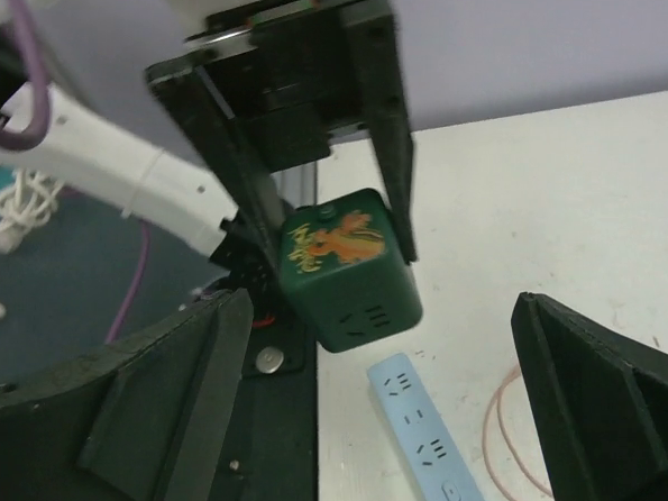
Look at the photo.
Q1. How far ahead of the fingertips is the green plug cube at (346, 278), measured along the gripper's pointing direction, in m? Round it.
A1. The forward offset of the green plug cube at (346, 278) from the gripper's fingertips along the approach axis is 0.05 m.

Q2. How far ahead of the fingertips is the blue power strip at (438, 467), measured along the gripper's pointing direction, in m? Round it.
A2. The forward offset of the blue power strip at (438, 467) from the gripper's fingertips along the approach axis is 0.04 m.

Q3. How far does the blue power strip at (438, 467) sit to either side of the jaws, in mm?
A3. To line the gripper up with the blue power strip at (438, 467), it needs to move 44 mm to the right.

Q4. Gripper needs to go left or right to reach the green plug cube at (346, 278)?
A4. From the hand's current position, the green plug cube at (346, 278) is to the left.

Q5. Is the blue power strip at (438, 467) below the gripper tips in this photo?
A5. Yes.

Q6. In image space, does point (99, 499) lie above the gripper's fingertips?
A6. No.

